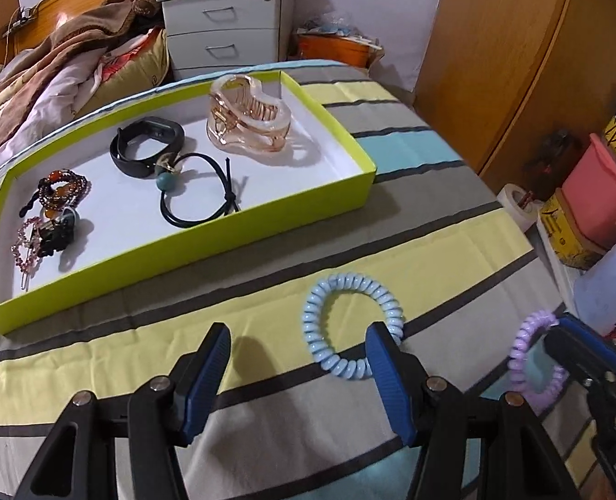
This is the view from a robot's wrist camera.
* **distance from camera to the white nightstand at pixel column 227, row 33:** 67.6 centimetres
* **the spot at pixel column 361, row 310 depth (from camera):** 14.4 centimetres
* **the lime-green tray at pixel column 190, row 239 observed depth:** 12.8 centimetres
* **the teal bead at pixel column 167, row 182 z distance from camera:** 16.3 centimetres
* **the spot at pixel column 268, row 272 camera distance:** 15.0 centimetres
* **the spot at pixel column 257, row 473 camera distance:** 9.6 centimetres
